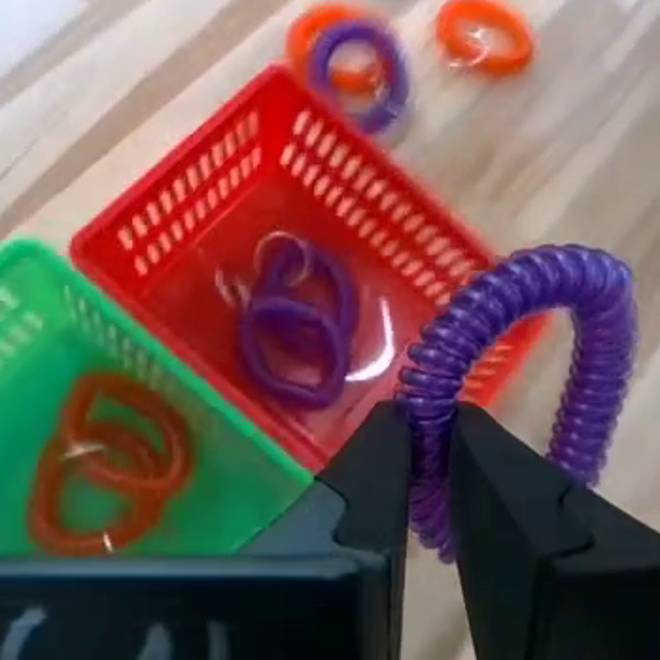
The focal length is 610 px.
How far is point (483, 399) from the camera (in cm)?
23.7
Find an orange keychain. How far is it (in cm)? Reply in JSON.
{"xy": [456, 36], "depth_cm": 32.6}
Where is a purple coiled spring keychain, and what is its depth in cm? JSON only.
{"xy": [553, 277], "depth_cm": 9.5}
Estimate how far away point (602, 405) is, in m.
0.103
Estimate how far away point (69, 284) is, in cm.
20.7
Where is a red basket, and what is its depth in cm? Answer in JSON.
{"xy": [275, 169], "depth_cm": 28.3}
